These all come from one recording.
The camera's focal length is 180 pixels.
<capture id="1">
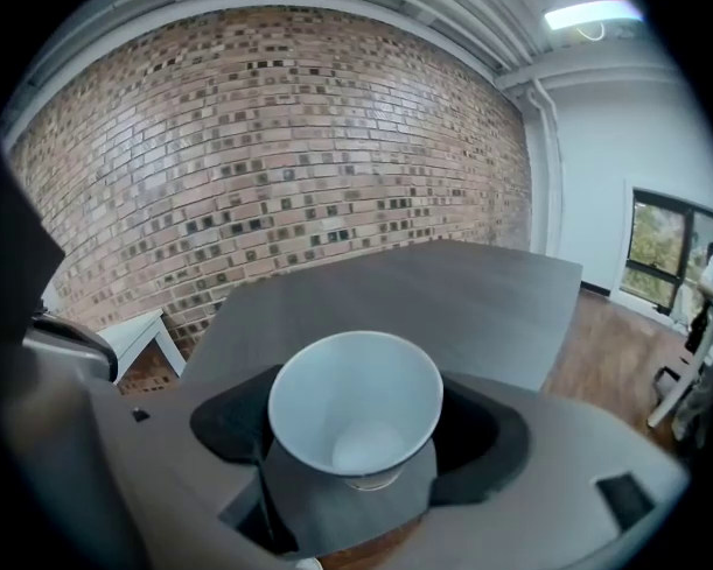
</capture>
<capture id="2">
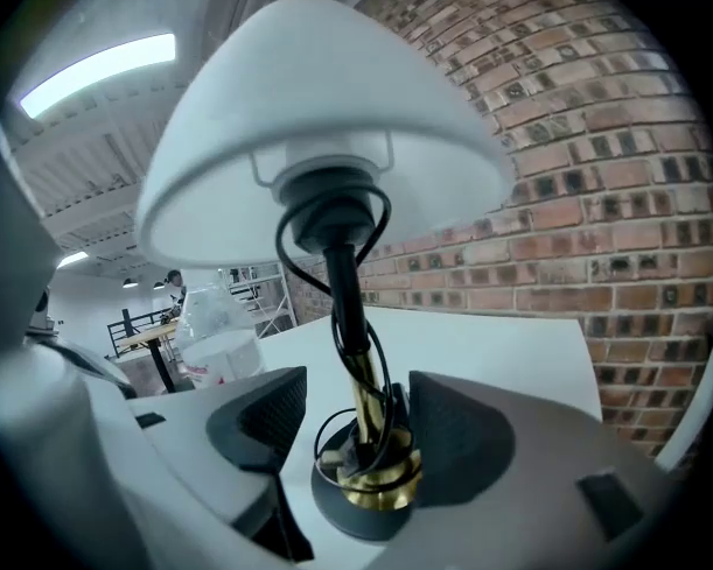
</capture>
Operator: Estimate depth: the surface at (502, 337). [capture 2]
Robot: Approx. 29.3cm.
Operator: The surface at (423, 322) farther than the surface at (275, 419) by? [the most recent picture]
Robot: Approx. 42.1cm.
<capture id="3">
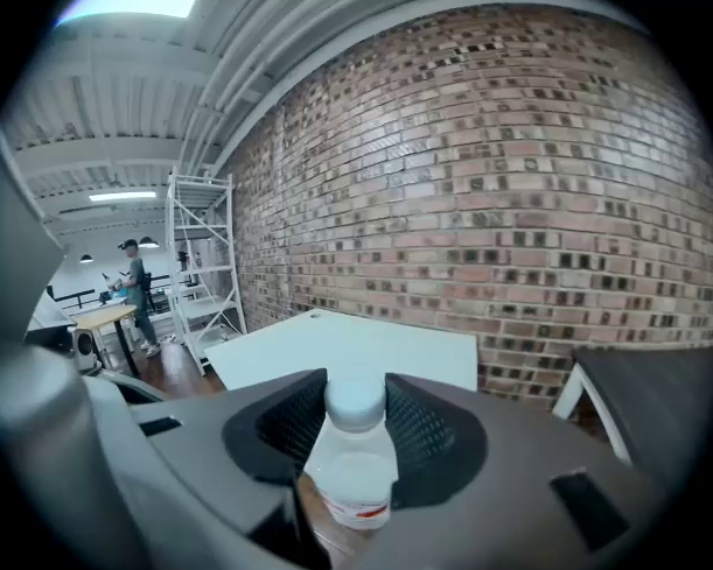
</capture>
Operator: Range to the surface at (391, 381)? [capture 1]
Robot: Approx. 9.1cm.
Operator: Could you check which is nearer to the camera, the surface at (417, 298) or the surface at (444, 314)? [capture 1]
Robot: The surface at (444, 314).
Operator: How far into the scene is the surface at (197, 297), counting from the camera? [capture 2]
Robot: Approx. 11.1cm.
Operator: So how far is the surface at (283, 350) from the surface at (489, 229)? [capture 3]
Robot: Approx. 80.8cm.
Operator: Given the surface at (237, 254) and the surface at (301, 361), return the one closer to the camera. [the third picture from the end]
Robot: The surface at (301, 361).
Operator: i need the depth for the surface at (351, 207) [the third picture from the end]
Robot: Approx. 79.1cm.
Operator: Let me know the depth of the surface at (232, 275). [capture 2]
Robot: Approx. 163.1cm.
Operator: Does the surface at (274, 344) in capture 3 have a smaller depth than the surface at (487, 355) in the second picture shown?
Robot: No.
